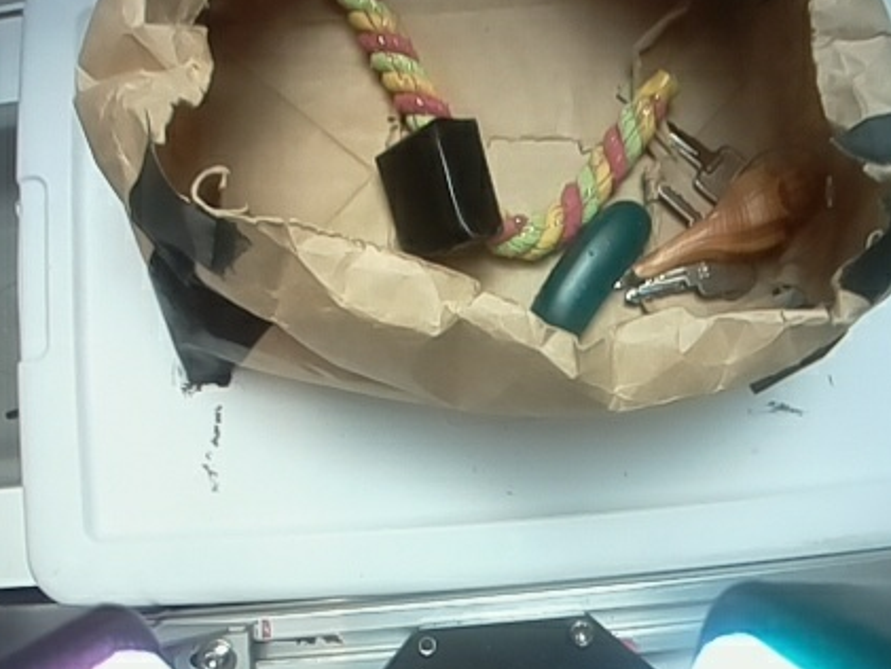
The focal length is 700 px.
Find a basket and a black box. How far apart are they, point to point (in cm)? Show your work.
Basket: at (407, 329), depth ≈ 18.8 cm
Black box: at (441, 181), depth ≈ 25.7 cm
Difference across the image ≈ 6.3 cm
Depth difference = 25.7 - 18.8 = 6.9 cm
Total distance = sqrt(difference across the image^2 + depth difference^2) = sqrt(6.3^2 + 6.9^2) = 9.3 cm
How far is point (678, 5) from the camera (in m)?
0.301
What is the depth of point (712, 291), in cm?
28.8
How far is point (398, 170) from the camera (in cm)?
27.4
